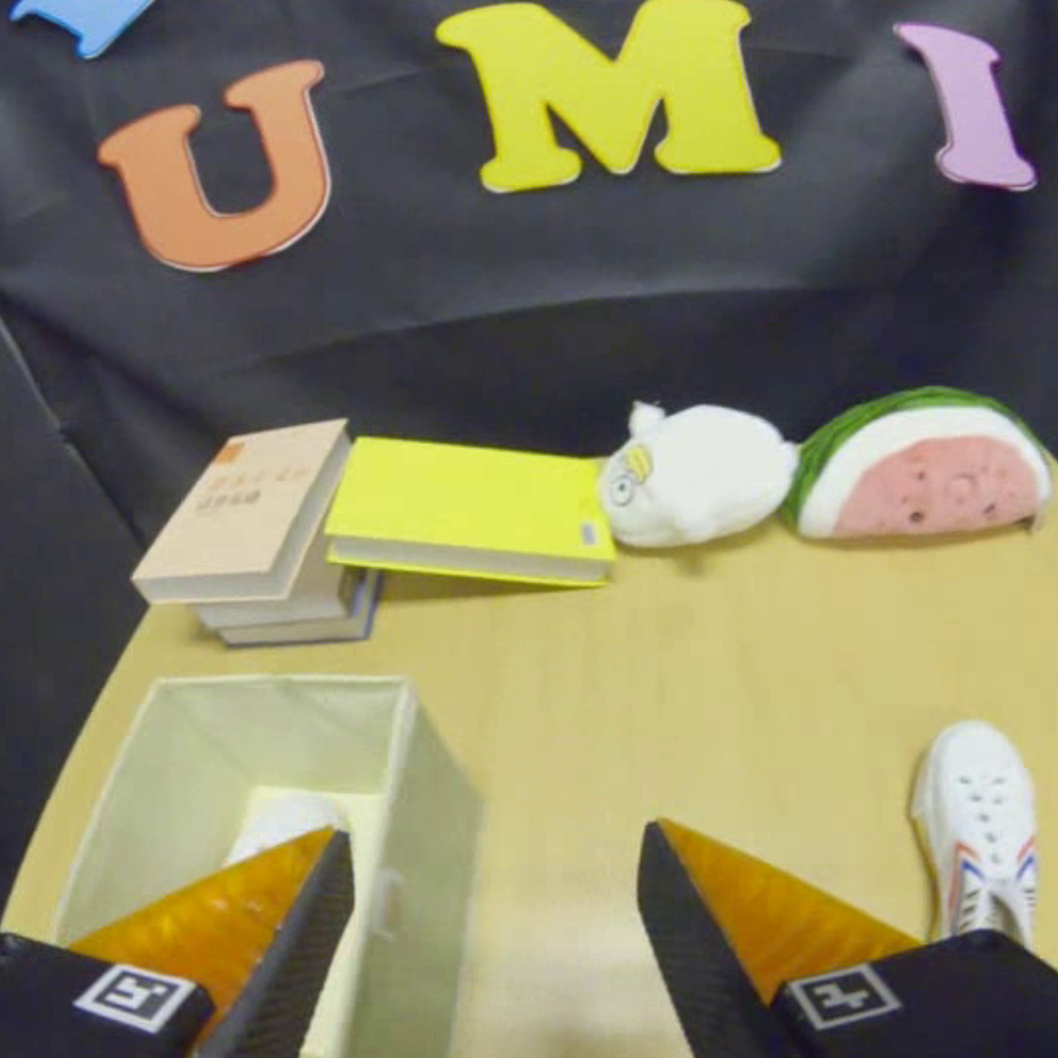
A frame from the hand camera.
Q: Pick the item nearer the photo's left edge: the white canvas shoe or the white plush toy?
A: the white plush toy
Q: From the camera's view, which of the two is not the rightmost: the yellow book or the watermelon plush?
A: the yellow book
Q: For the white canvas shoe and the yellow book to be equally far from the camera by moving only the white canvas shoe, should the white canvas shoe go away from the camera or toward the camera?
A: away from the camera
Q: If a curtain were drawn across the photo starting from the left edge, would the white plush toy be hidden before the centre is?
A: no
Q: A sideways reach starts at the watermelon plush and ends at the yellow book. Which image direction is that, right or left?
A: left
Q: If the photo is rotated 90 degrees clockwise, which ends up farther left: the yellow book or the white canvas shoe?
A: the white canvas shoe
